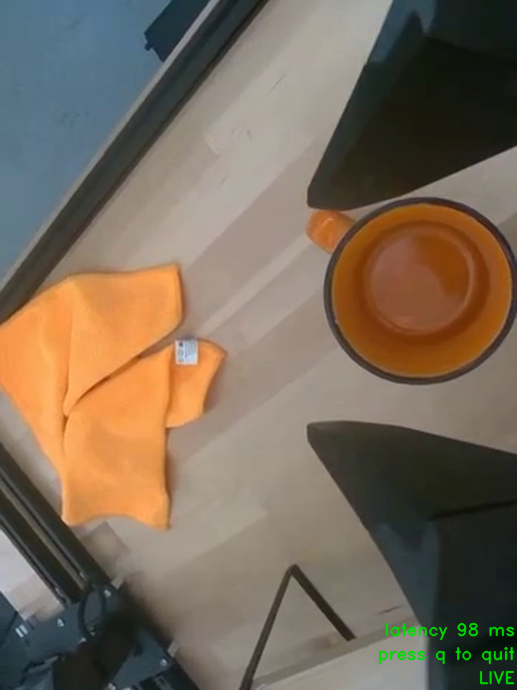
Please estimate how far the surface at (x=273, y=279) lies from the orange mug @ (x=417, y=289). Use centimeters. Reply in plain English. The surface at (x=273, y=279) and the orange mug @ (x=417, y=289) sit about 12.1 cm from each other.
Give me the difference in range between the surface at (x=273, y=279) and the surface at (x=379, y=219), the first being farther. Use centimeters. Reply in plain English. The range offset of the surface at (x=273, y=279) beyond the surface at (x=379, y=219) is 12.5 cm.
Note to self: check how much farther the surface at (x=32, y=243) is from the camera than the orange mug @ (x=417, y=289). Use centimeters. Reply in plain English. Compared with the orange mug @ (x=417, y=289), the surface at (x=32, y=243) is farther from the lens by 11.6 cm.
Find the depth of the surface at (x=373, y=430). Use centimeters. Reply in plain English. The camera depth at the surface at (x=373, y=430) is 9.7 cm.
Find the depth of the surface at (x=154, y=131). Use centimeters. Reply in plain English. The estimated depth of the surface at (x=154, y=131) from the camera is 40.4 cm.
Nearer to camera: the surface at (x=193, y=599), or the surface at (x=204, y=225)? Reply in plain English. Of the surface at (x=193, y=599) and the surface at (x=204, y=225), the shallower in depth is the surface at (x=204, y=225).
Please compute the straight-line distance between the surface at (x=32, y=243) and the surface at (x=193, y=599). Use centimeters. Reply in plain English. The Euclidean distance from the surface at (x=32, y=243) to the surface at (x=193, y=599) measures 43.1 cm.
